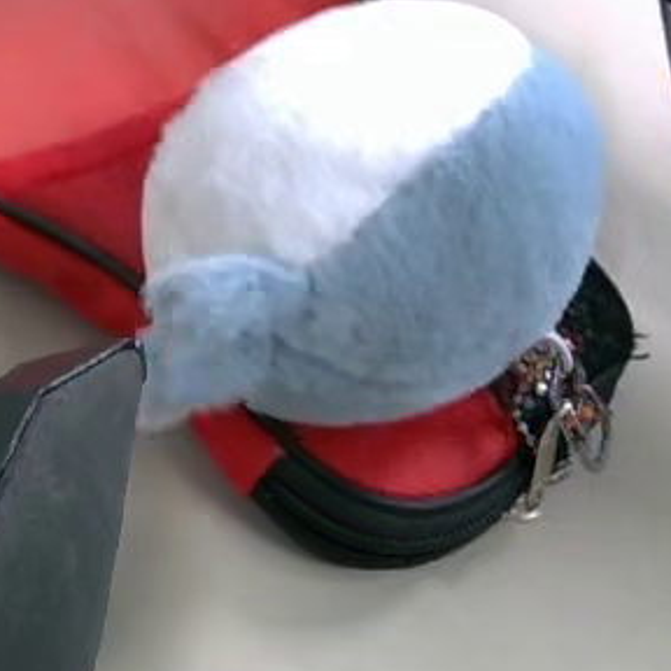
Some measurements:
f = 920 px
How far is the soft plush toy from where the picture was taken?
13.7 cm.

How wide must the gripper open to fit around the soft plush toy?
7.8 cm.

